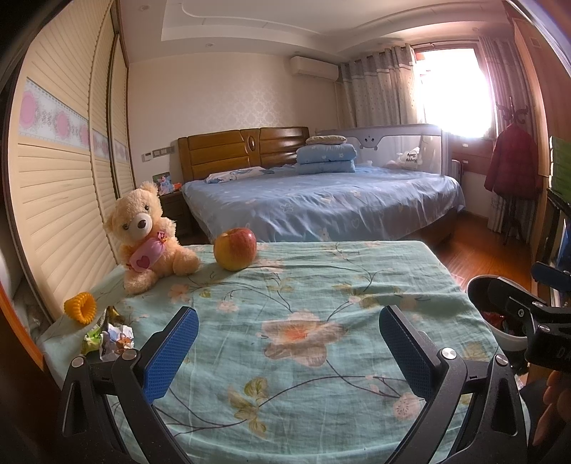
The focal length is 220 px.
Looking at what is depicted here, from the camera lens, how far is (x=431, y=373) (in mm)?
54

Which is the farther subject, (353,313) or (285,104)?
(285,104)

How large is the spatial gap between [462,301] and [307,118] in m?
3.183

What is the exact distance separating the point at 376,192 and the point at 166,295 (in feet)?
2.737

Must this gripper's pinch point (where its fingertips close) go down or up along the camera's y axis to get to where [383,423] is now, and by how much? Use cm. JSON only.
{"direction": "down", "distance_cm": 13.3}

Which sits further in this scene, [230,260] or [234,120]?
[234,120]

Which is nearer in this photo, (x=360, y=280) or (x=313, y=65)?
(x=360, y=280)

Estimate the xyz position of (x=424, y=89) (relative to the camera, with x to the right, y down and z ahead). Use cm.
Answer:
(167.8, -193.0, 182.7)

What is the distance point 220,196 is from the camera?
3.423 feet

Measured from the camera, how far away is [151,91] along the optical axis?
1.674 metres

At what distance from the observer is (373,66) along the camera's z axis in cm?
216.8

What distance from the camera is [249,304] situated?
34.5 cm

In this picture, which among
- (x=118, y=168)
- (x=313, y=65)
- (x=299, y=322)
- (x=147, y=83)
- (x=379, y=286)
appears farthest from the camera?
(x=313, y=65)

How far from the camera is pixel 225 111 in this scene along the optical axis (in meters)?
2.230

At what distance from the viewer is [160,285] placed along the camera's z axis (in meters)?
0.412

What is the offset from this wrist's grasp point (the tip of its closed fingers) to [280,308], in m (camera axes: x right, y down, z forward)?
(-0.014, 0.062, 0.199)

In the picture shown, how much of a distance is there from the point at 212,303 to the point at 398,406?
0.315 m

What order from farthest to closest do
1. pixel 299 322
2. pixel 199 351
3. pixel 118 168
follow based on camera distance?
pixel 118 168
pixel 299 322
pixel 199 351

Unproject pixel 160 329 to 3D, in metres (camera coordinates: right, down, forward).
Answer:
(-0.204, 0.133, 0.286)

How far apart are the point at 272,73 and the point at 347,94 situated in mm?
1198

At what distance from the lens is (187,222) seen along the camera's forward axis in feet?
6.660

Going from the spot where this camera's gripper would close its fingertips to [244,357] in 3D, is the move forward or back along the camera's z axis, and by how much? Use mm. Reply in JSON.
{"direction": "forward", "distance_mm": 114}

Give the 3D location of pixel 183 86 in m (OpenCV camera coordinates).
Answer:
(-1.244, -1.854, 1.859)

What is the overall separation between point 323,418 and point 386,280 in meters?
0.264

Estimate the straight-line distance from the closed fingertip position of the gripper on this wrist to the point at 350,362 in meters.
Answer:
0.153

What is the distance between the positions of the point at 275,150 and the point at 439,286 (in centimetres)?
268.1

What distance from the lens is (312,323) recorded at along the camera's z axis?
29.1 cm
